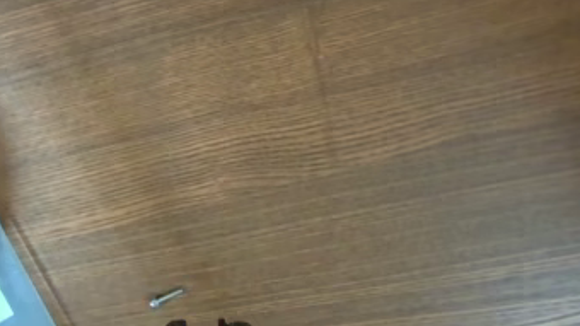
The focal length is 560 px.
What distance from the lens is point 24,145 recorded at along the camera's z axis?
0.342 meters

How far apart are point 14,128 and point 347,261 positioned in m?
0.230

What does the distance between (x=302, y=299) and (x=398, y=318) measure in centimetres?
5.9

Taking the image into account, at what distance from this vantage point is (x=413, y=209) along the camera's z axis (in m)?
0.353

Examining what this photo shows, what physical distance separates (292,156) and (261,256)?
0.066 m

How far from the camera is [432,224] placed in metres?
0.353

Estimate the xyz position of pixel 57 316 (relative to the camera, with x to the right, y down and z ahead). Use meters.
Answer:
(-0.153, 0.101, 0.350)

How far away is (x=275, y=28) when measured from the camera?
343 mm

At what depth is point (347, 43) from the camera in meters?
0.345

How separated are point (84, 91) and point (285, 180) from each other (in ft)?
0.461

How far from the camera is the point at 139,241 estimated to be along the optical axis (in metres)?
0.349

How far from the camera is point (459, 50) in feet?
1.140

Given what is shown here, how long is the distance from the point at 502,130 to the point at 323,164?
10.9cm

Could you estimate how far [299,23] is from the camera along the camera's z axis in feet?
1.127

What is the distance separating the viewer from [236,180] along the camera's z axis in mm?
348

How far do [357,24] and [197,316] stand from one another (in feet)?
0.685

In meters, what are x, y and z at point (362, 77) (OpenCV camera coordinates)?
(0.043, -0.053, 0.347)

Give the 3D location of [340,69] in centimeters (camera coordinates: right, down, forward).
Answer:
(3.0, -5.8, 34.6)
